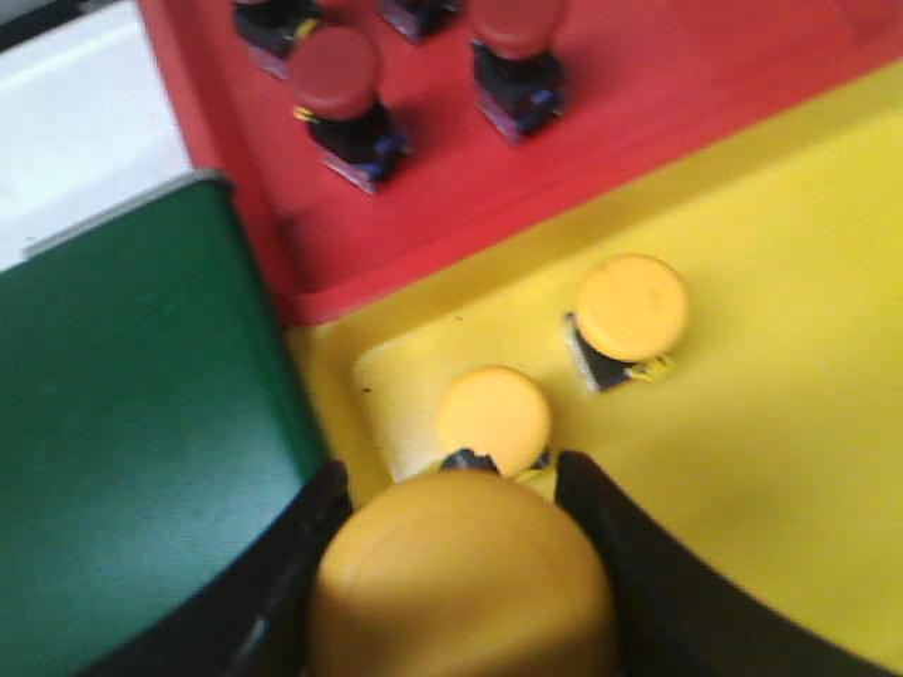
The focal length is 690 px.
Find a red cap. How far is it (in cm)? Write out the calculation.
Location: (333, 66)
Edges: (288, 73), (380, 73)
Apparent span = 380 - 288 = 92 px
Actual span ≈ 3.6 cm
Distance from the camera = focal length · actual span / apparent span = 690 · 3.6 / 92 = 27.0 cm
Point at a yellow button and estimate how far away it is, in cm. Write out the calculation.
Location: (631, 310)
Edges: (576, 308), (687, 308)
Apparent span = 687 - 576 = 111 px
Actual span ≈ 3.7 cm
Distance from the camera = focal length · actual span / apparent span = 690 · 3.7 / 111 = 23.0 cm
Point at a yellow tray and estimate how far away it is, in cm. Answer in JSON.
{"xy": [764, 452], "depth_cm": 28.7}
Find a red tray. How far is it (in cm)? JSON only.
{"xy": [669, 76], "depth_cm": 33.5}
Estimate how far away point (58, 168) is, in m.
0.360
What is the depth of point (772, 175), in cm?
31.7
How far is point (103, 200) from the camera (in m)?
0.352
